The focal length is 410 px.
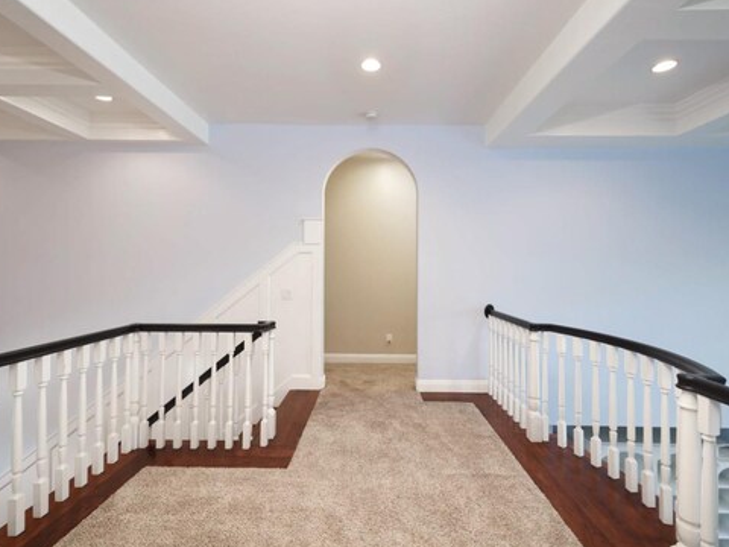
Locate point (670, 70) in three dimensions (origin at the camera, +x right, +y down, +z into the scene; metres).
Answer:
(2.31, -1.53, 3.10)

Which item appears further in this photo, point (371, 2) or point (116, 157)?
point (116, 157)

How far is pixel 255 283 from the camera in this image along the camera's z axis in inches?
166

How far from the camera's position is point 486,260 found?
433 centimetres

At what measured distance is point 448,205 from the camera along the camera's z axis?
170 inches

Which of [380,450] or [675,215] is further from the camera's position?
[675,215]

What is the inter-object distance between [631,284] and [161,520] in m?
4.55

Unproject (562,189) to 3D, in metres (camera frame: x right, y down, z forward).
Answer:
(2.07, -0.88, 4.31)

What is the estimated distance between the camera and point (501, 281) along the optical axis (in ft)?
14.2

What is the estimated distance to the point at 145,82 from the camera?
3070 mm

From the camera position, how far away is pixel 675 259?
170 inches

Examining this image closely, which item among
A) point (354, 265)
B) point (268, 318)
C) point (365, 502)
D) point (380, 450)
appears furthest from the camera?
point (354, 265)

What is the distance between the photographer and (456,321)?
14.2ft

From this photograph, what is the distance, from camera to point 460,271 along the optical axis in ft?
14.2

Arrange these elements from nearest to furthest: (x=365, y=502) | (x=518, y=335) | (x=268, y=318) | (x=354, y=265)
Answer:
1. (x=365, y=502)
2. (x=518, y=335)
3. (x=268, y=318)
4. (x=354, y=265)

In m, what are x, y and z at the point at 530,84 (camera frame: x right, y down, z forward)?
(1.22, -1.39, 3.03)

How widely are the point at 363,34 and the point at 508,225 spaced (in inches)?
98.8

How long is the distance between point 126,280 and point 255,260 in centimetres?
137

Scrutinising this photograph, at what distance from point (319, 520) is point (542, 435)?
177 centimetres

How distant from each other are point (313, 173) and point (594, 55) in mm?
2689

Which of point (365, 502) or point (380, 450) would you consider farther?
point (380, 450)

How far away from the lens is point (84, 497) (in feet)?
7.14

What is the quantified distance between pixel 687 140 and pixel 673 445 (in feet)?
9.91
